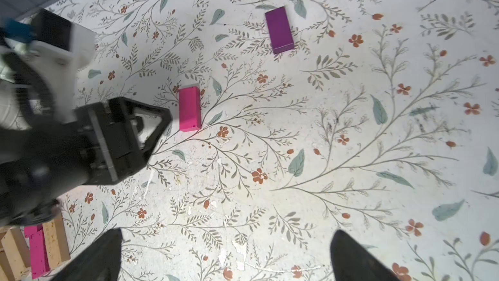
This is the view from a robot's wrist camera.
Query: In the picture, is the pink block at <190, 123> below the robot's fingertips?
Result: no
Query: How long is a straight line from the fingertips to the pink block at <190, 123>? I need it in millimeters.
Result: 230 millimeters
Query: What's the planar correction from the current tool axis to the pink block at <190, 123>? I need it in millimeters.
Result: 55 millimeters left and 58 millimeters down
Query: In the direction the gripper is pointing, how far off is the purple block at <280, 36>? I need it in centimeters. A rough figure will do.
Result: 26 centimeters
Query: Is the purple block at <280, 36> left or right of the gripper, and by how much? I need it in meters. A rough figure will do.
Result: 0.07 meters right
